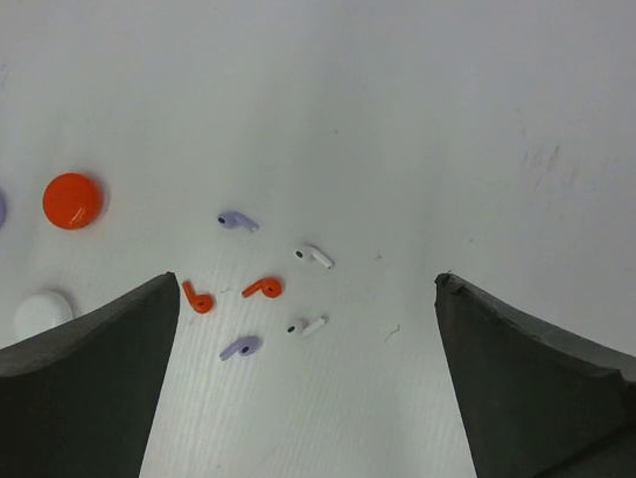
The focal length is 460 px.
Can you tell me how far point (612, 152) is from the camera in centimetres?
34.2

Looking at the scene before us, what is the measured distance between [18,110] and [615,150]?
51.1 cm

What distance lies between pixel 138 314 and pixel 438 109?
0.311 meters

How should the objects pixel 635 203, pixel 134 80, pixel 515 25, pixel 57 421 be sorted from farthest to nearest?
1. pixel 134 80
2. pixel 515 25
3. pixel 635 203
4. pixel 57 421

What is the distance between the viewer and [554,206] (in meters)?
0.343

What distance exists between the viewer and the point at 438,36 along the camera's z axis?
0.369 meters

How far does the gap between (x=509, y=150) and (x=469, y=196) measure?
0.048 metres

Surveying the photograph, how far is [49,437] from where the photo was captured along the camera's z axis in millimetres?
76

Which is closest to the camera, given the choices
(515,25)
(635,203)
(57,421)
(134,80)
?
(57,421)

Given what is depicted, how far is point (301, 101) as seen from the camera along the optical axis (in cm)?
37.8

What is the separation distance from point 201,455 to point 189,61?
1.080 ft

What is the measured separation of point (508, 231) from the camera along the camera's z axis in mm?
346

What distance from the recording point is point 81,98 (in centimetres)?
40.6

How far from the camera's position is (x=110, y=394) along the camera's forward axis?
9.8cm

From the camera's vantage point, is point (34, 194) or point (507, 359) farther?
point (34, 194)

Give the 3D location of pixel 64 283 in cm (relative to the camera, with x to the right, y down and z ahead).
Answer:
(-21.9, 3.8, 38.9)

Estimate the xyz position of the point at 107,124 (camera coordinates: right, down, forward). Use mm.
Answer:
(-187, -102, 400)

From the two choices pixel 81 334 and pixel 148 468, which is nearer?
pixel 81 334

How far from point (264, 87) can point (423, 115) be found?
0.135 meters

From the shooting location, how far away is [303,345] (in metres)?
0.357

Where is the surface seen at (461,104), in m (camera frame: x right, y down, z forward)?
(0.114, -0.107, 0.360)

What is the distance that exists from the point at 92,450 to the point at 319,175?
11.72 inches

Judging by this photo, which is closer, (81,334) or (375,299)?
(81,334)
